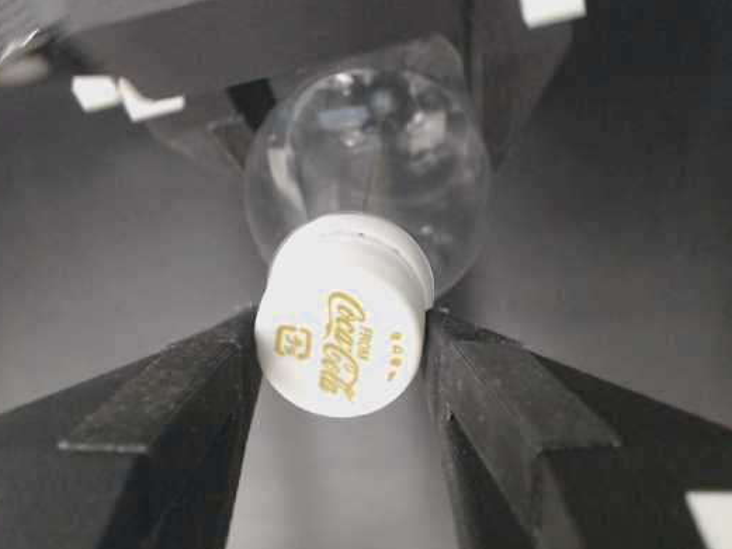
Tell me the distance from the viewpoint to the point at (21, 332).
Roughly 38.7 cm.
Let me know the depth of the point at (488, 295).
Roughly 35.6 cm.
Which is further into the scene, the point at (37, 539) or the point at (507, 236)?
The point at (507, 236).
The point at (357, 225) and the point at (35, 396): which one is nearer to the camera?
The point at (357, 225).
Checking: how far is the point at (37, 539) from the point at (35, 396)?
Roughly 34.5 cm.
So is the point at (191, 91) further from the camera than 7 cm, would you say?
Yes.
For the log: distance between the point at (507, 236) and the point at (488, 295)?
Roughly 2.5 cm.
